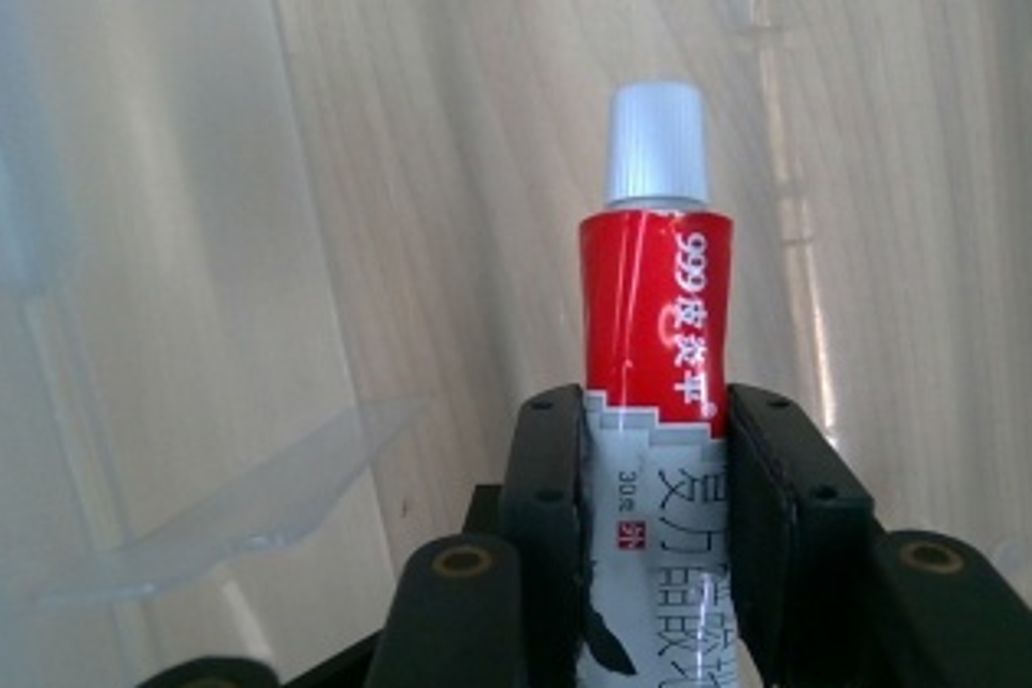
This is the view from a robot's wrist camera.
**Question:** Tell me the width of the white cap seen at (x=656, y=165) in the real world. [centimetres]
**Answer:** 1.1

